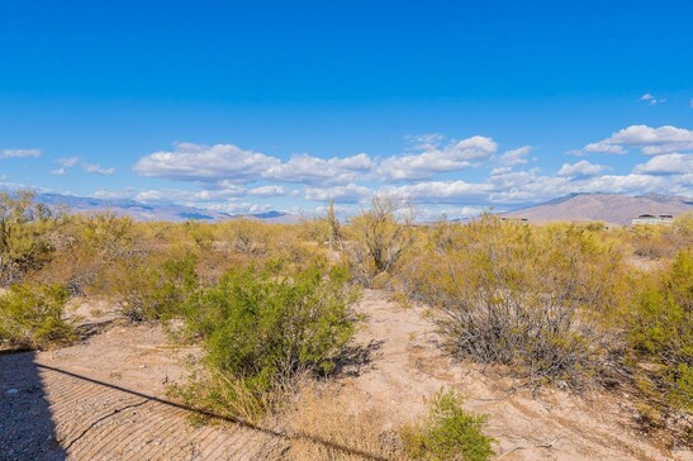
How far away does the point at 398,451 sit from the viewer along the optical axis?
4.32m

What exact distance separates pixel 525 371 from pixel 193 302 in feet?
17.6

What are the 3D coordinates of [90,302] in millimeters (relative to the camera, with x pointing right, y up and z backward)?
(-7203, -2046, -11894)

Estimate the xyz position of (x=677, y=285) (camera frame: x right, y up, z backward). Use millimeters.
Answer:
(4625, -776, -5366)

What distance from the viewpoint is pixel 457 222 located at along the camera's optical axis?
37.5 feet

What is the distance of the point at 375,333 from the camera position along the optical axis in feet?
29.6

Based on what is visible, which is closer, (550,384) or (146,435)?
(146,435)

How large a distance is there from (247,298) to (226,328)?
0.58 metres

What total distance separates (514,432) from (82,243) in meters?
18.1

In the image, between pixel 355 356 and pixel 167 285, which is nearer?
pixel 355 356

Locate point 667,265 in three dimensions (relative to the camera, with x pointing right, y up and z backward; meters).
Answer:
(5.56, -0.61, -6.67)

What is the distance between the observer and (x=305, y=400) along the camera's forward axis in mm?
5330

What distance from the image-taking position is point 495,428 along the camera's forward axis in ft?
16.5

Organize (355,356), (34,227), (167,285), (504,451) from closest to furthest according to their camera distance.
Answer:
1. (504,451)
2. (355,356)
3. (167,285)
4. (34,227)

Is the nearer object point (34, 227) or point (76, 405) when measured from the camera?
point (76, 405)

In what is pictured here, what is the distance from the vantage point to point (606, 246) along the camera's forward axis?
823cm

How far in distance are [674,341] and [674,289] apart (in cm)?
105

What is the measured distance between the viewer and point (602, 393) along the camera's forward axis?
18.7 ft

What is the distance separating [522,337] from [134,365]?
6.84 meters

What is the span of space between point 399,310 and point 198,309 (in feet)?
18.7

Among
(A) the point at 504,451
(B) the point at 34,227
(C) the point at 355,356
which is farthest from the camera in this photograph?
(B) the point at 34,227

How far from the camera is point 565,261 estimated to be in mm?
6192

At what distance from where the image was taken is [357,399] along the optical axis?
5.91 m
